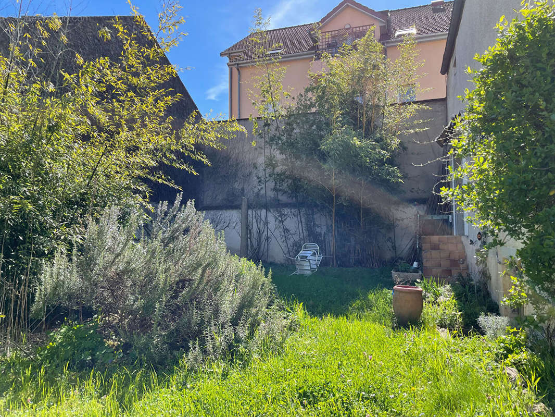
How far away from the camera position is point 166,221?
126 inches

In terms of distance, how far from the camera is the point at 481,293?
3.63m

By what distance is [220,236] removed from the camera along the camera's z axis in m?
3.48

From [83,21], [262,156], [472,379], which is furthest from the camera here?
[262,156]

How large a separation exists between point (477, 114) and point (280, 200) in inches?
211

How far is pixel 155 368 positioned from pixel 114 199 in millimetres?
2043

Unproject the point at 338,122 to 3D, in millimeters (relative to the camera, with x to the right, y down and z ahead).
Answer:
(1125, -1585, 6039)

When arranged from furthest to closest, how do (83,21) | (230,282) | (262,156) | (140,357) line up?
(262,156), (83,21), (230,282), (140,357)

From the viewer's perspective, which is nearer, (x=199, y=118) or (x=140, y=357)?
(x=140, y=357)

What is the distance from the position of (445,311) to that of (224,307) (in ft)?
7.13

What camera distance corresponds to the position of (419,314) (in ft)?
10.5

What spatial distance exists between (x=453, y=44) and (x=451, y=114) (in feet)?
4.82

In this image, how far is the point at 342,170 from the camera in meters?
5.94

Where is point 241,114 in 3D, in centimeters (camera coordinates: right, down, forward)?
(-131, -345, 1206)

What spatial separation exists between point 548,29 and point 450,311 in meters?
2.44

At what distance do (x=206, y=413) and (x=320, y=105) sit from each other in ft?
18.5

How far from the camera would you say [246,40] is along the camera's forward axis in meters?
13.1

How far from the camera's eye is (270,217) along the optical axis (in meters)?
7.39

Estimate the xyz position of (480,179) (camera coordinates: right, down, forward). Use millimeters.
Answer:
(1332, -193, 2156)

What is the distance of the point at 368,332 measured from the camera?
2941mm

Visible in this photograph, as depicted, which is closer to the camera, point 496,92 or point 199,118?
point 496,92

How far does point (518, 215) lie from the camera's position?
6.42 ft

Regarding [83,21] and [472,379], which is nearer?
[472,379]
